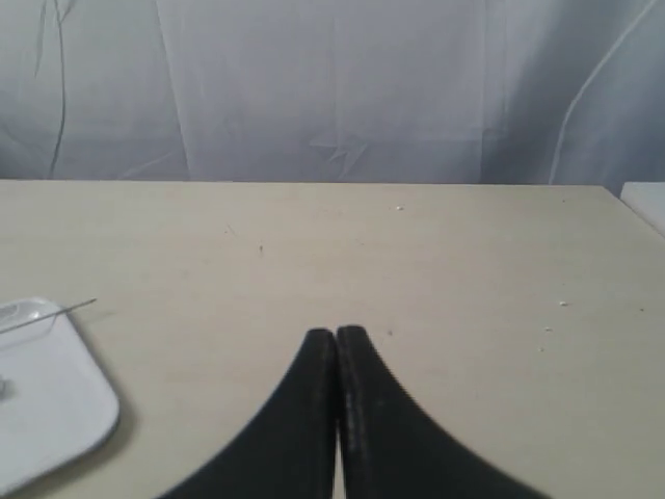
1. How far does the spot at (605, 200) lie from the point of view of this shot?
645 millimeters.
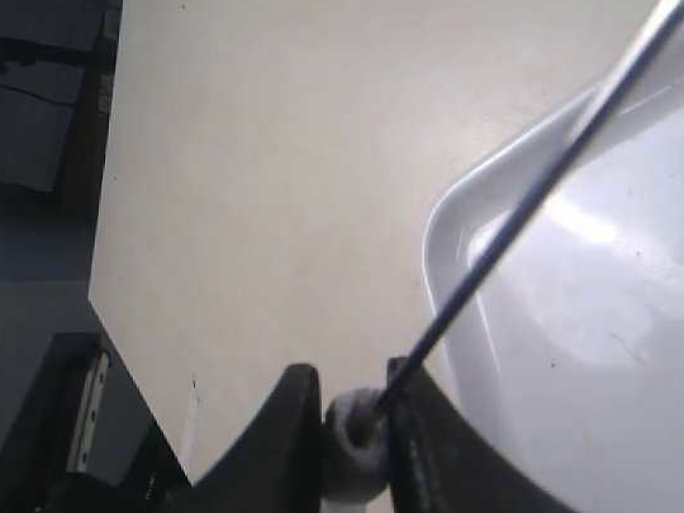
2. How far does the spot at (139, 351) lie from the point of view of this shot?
597 millimeters.
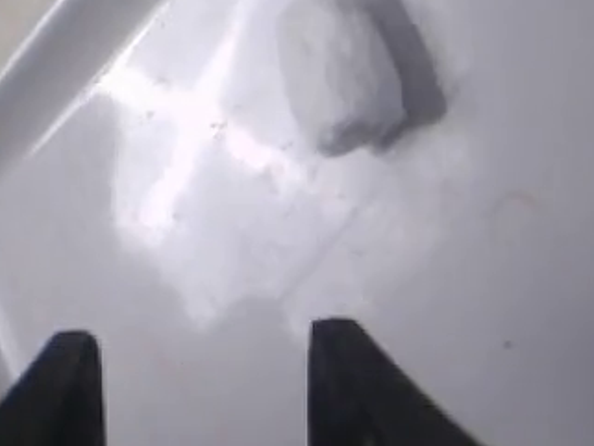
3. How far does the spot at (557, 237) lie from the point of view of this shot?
146 millimeters.
